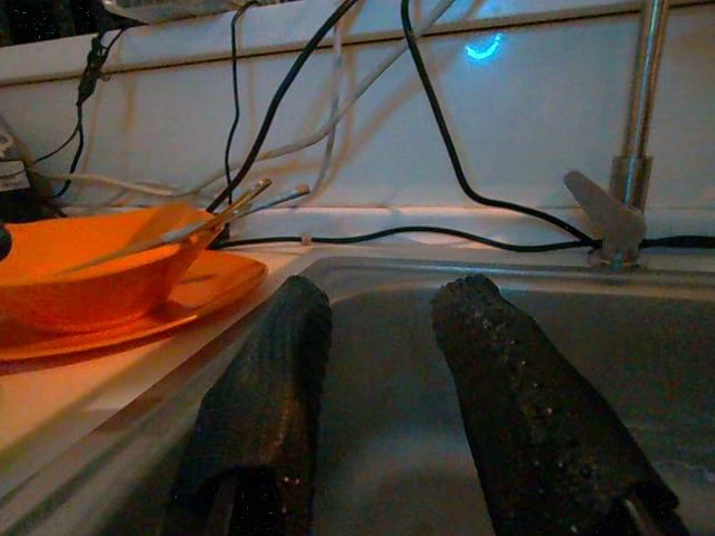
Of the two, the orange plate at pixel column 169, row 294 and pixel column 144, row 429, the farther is the orange plate at pixel column 169, row 294.
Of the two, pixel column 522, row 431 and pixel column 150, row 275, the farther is pixel column 150, row 275.
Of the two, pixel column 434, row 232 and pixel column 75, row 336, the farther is pixel column 434, row 232.
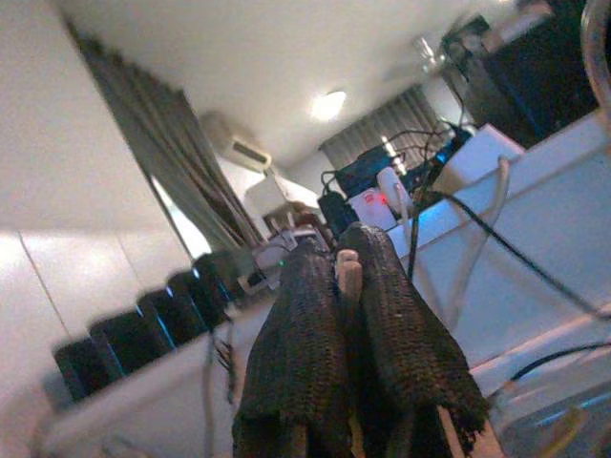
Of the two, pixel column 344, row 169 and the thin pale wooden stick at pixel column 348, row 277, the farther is pixel column 344, row 169.
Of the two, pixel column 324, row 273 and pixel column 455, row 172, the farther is pixel column 455, row 172.
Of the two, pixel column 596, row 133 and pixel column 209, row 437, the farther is pixel column 209, row 437.
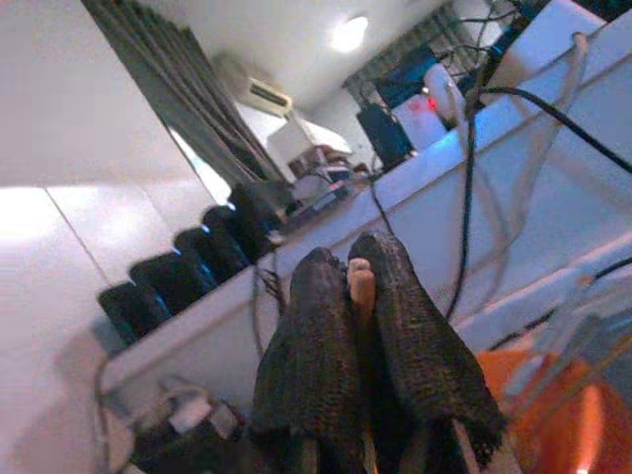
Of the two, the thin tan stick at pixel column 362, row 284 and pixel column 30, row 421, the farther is pixel column 30, row 421.
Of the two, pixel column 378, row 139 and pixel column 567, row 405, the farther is pixel column 378, row 139.
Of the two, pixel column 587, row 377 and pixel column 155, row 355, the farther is pixel column 155, row 355.
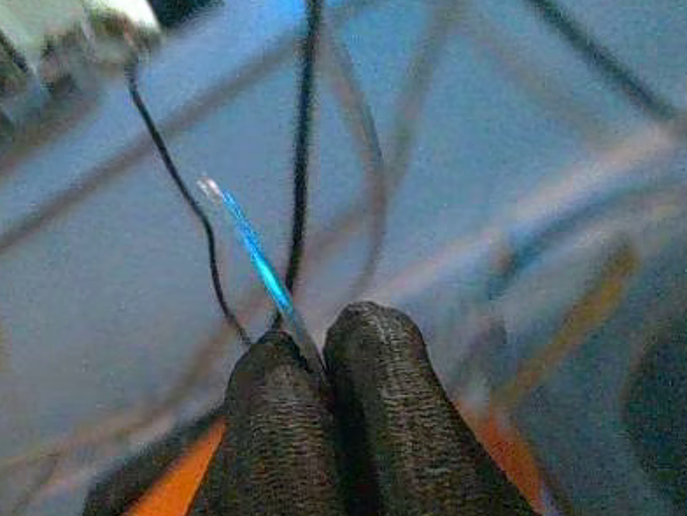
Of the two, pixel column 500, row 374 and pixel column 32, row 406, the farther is pixel column 32, row 406.
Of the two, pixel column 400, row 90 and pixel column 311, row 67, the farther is pixel column 400, row 90.
